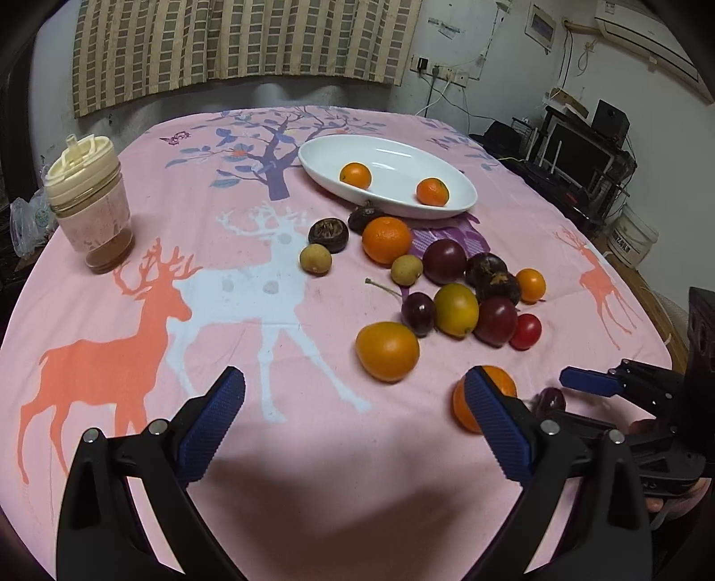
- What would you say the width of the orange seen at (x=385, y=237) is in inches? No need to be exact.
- 2 inches wide.
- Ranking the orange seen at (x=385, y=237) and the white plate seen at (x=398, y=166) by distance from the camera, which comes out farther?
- It would be the white plate.
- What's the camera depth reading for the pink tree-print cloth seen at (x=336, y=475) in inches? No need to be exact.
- Its depth is about 5 inches.
